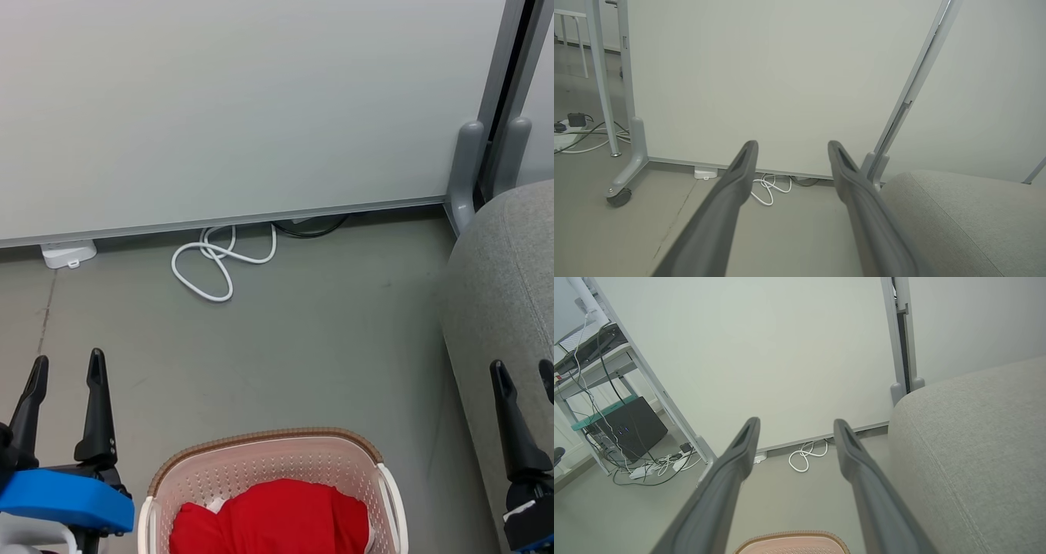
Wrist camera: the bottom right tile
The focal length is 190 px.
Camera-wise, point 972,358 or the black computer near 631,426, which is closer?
Going with point 972,358.
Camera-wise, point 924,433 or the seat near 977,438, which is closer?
Going with the seat near 977,438.
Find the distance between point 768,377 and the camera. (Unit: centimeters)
Depth: 76 centimeters.
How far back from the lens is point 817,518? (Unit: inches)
It's 25 inches away.
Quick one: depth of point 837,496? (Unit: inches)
About 26 inches.
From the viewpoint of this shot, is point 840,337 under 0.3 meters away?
No.
